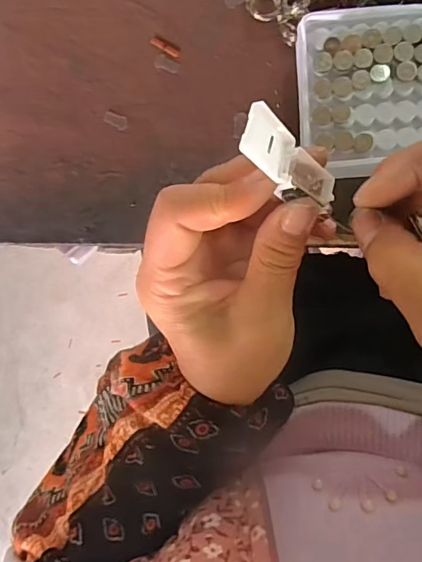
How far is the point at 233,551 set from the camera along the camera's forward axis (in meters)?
0.232

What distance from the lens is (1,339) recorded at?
3.767 feet

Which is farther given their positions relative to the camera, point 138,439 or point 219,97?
point 219,97

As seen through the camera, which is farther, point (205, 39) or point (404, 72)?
point (205, 39)

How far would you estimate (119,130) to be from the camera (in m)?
0.331

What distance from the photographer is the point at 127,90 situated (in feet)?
1.078

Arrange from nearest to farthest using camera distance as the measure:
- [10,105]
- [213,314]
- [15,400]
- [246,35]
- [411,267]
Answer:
[411,267] → [213,314] → [246,35] → [10,105] → [15,400]

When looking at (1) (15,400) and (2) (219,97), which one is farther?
(1) (15,400)

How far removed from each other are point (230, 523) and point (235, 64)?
0.274 meters

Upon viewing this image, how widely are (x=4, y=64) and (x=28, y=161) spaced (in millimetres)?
75

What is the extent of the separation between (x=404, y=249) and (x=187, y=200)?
0.269 ft

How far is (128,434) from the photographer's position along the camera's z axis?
0.260 m

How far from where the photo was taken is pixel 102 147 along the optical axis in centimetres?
33.3

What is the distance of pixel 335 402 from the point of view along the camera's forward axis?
1.246 feet

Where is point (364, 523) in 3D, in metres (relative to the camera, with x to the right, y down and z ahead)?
(0.077, 0.122, 0.251)

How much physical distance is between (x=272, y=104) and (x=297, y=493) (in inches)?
9.48

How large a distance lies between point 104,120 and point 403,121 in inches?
7.83

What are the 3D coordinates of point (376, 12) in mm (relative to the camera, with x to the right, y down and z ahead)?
(98, -159, 268)

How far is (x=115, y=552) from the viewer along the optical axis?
27.2 centimetres

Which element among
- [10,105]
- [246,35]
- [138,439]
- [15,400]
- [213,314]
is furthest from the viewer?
[15,400]

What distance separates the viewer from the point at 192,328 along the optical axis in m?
0.208

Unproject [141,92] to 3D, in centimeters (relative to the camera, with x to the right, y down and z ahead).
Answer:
(-4.9, -13.3, 32.7)

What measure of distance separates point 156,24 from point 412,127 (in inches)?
7.34
